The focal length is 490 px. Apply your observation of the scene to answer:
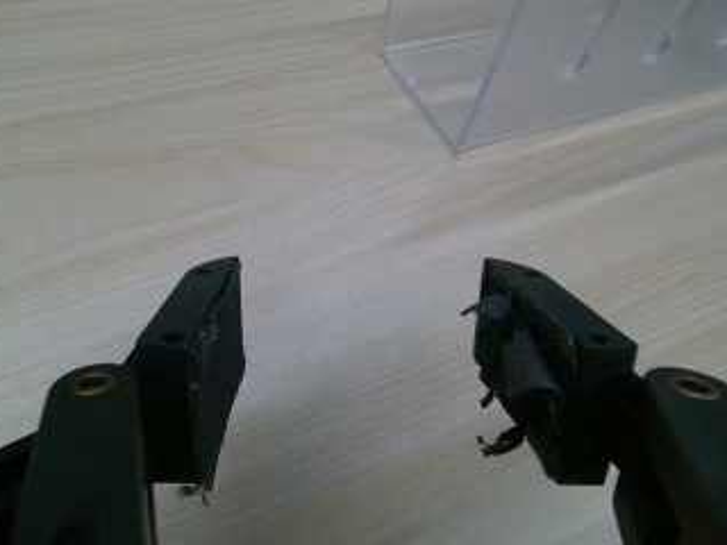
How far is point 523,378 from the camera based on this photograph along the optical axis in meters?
0.082

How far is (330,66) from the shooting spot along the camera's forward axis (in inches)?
8.06

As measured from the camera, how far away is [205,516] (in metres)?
0.108

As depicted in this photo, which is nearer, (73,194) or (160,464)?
(160,464)

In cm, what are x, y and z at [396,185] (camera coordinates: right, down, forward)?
(1.1, -3.1, 17.3)

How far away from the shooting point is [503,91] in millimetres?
167

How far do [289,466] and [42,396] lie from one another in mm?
64

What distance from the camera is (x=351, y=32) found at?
22.0 cm

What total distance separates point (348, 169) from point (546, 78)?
7.3cm

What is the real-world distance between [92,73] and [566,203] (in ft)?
0.605

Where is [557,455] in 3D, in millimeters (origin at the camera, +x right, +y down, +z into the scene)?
(30, 28, 79)

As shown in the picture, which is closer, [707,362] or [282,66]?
[707,362]

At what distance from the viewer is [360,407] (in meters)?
0.128

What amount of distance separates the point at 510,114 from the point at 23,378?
0.569 feet

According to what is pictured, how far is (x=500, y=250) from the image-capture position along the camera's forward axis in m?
0.165

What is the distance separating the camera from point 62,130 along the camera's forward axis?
0.162 metres

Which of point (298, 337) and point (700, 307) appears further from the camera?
point (700, 307)

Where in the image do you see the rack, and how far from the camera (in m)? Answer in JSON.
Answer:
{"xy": [566, 69], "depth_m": 0.172}
